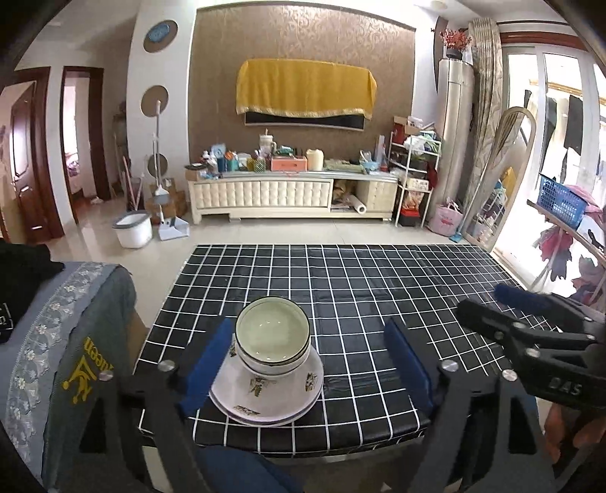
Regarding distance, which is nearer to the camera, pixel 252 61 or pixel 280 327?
pixel 280 327

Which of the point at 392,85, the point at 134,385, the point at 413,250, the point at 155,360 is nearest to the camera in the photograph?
the point at 134,385

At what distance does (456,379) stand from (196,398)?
0.107 meters

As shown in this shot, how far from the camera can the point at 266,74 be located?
4.777 ft

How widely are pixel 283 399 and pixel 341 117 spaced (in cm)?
202.8

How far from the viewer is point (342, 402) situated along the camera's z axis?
1.026 feet

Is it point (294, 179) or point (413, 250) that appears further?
point (294, 179)

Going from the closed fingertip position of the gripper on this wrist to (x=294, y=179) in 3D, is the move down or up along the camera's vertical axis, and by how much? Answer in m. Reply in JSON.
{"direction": "up", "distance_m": 0.602}

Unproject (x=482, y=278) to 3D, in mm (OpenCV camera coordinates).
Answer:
(598, 83, 618)

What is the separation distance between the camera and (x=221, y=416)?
0.274 metres

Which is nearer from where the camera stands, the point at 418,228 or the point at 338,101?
the point at 338,101

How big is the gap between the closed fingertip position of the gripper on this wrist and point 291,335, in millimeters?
186

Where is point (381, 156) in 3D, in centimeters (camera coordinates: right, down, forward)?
(70.4, -91.4, 196.1)

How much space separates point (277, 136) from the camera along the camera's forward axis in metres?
1.816

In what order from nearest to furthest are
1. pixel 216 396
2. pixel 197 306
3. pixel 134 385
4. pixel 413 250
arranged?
pixel 134 385 < pixel 216 396 < pixel 197 306 < pixel 413 250

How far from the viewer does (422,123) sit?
1746 mm

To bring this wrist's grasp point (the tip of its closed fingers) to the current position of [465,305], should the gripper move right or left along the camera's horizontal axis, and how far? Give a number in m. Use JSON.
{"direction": "right", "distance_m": 0.099}

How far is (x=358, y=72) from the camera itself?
4.947 ft

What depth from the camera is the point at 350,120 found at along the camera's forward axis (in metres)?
1.756

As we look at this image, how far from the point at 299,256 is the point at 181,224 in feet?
4.635

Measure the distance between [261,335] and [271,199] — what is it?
1594 mm

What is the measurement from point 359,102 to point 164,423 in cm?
217.3

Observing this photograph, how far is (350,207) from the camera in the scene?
1.967 m

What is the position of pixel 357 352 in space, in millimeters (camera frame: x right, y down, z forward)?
(96, 185, 401)

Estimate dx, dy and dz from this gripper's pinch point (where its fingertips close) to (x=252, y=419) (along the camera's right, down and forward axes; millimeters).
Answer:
(-69, 177, 105)

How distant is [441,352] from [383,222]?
1.743 meters

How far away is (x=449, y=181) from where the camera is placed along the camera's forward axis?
1767 millimetres
